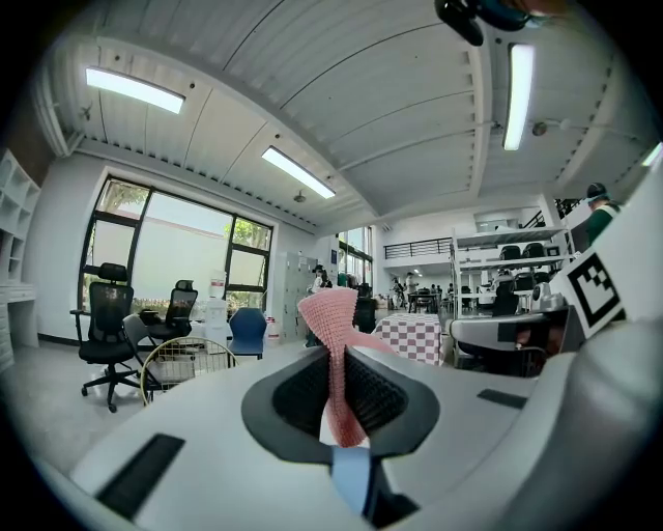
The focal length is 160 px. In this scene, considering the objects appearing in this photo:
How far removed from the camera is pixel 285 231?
341.0cm

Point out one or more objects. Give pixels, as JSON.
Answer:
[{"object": "pink cloth", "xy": [334, 316]}]

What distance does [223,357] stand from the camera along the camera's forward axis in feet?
5.78

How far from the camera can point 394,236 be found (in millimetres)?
5088

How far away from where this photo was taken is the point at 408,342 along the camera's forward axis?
136.6 cm

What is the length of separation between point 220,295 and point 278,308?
1.07m

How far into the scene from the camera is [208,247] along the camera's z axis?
2.37 m

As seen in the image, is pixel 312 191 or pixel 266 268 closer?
pixel 312 191

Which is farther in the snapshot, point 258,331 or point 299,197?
point 299,197

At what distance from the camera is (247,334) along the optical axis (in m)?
1.57

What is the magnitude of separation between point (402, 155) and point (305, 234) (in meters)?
2.76

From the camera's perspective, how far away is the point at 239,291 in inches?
110.23

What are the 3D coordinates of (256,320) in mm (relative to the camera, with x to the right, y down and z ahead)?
(-868, 617, 1668)

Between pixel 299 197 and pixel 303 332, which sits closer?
pixel 299 197

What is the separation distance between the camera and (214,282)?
2039 mm

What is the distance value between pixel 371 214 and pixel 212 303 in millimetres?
3227

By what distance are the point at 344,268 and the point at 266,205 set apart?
294.1 cm

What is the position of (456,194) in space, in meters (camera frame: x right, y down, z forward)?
(2.124, -1.249, 2.107)
